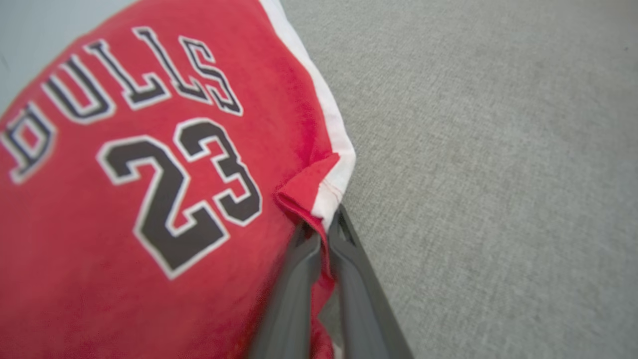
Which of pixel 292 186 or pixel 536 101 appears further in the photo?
pixel 536 101

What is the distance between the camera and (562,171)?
10.3cm

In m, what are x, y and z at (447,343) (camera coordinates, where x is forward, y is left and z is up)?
(0.070, -0.038, -0.050)

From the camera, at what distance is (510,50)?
0.503 ft

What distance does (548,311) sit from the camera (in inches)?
2.92

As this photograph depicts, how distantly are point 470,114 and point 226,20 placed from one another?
0.117 m

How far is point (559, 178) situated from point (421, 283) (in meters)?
0.081

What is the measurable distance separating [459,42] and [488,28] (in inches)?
1.33

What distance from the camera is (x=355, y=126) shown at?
0.120 m

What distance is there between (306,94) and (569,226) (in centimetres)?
11.3

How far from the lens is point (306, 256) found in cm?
7.1

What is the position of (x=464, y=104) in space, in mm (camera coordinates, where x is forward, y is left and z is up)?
(125, -76, 35)

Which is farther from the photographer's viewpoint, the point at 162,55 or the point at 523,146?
the point at 523,146

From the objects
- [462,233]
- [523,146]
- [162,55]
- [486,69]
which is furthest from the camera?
[486,69]

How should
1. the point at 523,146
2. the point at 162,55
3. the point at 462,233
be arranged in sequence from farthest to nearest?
the point at 523,146 → the point at 462,233 → the point at 162,55

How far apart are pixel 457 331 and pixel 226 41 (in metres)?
0.118

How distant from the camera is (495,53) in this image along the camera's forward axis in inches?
5.98

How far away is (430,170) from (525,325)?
0.060m

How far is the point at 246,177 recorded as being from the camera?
71 mm

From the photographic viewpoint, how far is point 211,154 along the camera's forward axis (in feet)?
0.218

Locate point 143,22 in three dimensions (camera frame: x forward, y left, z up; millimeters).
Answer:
(66, 48, 42)

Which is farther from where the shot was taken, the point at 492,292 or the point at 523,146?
the point at 523,146

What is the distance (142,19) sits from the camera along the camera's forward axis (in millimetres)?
66
